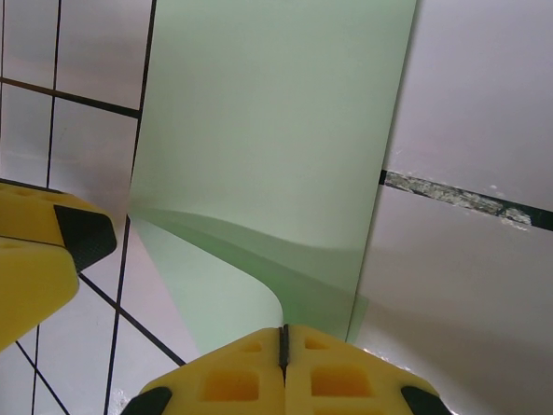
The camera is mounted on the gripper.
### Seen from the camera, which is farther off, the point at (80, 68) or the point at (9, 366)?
the point at (9, 366)

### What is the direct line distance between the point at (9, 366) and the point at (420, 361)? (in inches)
approx. 13.9 inches

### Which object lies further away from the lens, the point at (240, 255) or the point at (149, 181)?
the point at (149, 181)

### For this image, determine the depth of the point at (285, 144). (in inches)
approx. 4.7 inches

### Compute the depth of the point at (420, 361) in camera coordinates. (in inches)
approx. 3.8 inches

